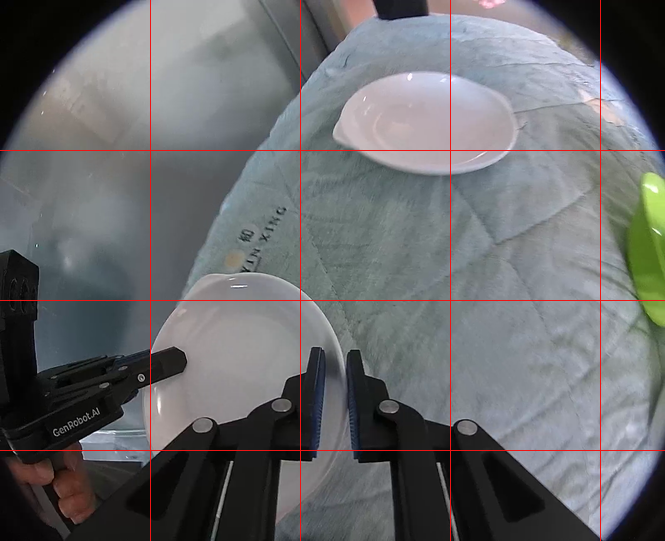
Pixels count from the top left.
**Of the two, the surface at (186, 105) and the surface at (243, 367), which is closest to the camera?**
The surface at (243, 367).

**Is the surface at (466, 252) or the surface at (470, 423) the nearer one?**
The surface at (470, 423).

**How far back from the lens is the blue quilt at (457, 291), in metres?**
Around 0.136 m.

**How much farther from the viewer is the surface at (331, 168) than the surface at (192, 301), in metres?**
Around 0.038 m.

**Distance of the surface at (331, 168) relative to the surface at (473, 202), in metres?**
Around 0.111 m.

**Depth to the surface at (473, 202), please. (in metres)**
Around 0.146 m.

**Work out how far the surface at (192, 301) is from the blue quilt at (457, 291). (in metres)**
Around 0.166 m.

